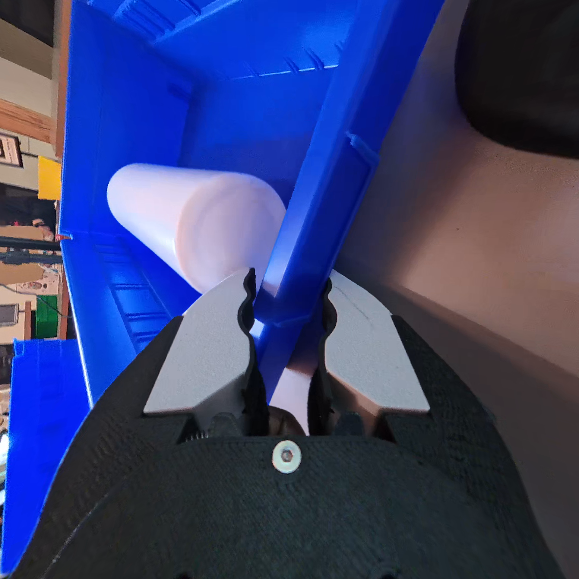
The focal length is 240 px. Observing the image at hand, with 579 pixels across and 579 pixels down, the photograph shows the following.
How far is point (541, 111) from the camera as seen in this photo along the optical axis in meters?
0.075

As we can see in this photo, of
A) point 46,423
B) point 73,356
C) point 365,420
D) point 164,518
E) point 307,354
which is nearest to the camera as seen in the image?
point 164,518

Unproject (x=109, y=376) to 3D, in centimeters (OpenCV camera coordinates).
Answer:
(-9.9, 4.8, 13.4)

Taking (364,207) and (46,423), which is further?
(46,423)

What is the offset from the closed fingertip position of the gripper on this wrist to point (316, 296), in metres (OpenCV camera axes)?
(0.014, 0.013, -0.025)

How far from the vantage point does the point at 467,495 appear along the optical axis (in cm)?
4.4

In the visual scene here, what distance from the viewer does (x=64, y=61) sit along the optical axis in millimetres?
1065

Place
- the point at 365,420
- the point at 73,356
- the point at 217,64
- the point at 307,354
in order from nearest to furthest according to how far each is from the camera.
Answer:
the point at 365,420
the point at 307,354
the point at 217,64
the point at 73,356

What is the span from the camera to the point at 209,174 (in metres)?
0.125

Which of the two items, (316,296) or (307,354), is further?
(307,354)

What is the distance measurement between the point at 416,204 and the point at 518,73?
1.89 inches

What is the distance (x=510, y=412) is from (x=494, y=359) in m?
0.019

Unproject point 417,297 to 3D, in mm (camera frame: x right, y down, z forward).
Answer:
(59, 4, 111)

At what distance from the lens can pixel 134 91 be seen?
24.6 cm

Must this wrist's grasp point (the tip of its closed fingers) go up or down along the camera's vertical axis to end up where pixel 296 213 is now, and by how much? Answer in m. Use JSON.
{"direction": "up", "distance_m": 0.020}

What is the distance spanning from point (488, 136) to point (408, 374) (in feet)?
0.315

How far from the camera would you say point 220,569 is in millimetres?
37

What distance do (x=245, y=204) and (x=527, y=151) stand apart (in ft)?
0.379

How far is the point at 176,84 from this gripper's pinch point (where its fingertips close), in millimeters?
268

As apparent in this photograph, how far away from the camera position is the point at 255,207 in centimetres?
13.1

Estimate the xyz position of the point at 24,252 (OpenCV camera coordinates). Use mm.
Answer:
(-640, -89, 587)

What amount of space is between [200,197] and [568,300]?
0.147 m

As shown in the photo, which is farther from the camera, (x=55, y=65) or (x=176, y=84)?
(x=55, y=65)

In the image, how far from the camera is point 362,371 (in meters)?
0.071

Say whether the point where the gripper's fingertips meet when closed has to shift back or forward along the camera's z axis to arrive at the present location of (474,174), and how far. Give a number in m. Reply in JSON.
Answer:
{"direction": "back", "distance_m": 0.045}

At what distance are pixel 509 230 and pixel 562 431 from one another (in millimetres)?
70

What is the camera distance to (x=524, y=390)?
87mm
